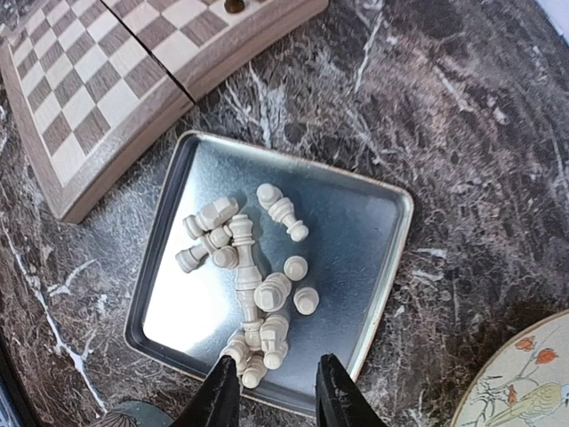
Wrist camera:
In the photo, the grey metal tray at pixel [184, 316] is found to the left of the gripper.
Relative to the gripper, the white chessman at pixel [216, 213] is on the left.
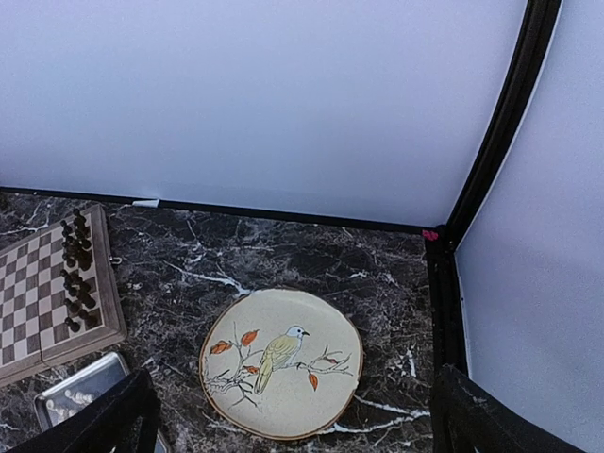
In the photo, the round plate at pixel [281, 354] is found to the left of the gripper.
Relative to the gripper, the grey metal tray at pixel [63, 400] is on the left.
